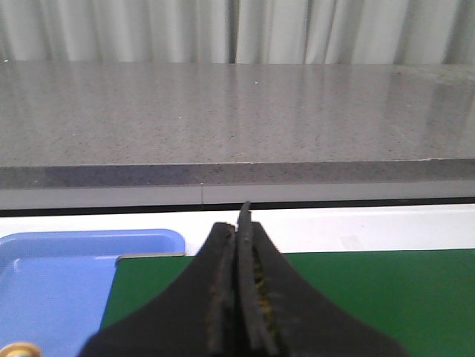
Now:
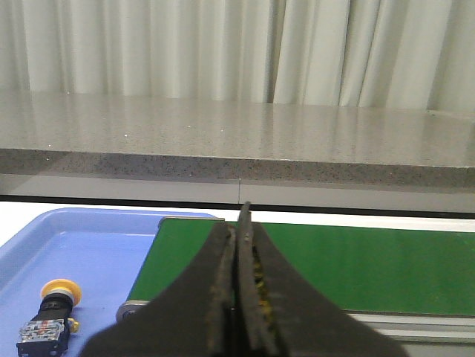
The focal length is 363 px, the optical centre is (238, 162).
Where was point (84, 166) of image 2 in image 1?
[30, 181]
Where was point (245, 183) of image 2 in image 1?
[206, 185]
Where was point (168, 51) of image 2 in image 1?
[115, 10]
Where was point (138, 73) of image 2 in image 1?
[83, 35]
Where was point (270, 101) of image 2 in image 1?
[232, 61]
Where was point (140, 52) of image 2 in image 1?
[83, 12]
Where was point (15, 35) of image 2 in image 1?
out of view
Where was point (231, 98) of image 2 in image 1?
[190, 60]
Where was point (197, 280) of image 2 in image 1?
on the gripper
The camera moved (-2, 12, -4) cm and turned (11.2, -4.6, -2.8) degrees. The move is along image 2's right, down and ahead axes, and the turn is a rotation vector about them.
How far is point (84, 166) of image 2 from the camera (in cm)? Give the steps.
Same point in image 1: (30, 181)
Lens distortion: small
Corrected for the turn = (30, 181) rotated by (-11.2, 4.6, 2.8) degrees = (60, 242)
Parallax in y = 242 - 166 = 76 px
Pixels from centre = 242 - 162 = 80 px
Depth = (focal length * move down - pixels from centre * move ahead) / parallax = (363 * 12 - 80 * (-4)) / 76 = (4356 - (-320)) / 76 = 4676 / 76 = 61.5 cm
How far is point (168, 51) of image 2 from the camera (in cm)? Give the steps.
Same point in image 1: (115, 10)
Lens distortion: small
Corrected for the turn = (115, 10) rotated by (-11.2, 4.6, 2.8) degrees = (158, 86)
Parallax in y = 86 - 51 = 35 px
Pixels from centre = 86 - 162 = -76 px
Depth = (focal length * move down - pixels from centre * move ahead) / parallax = (363 * 12 - (-76) * (-4)) / 35 = (4356 - 304) / 35 = 4052 / 35 = 115.8 cm
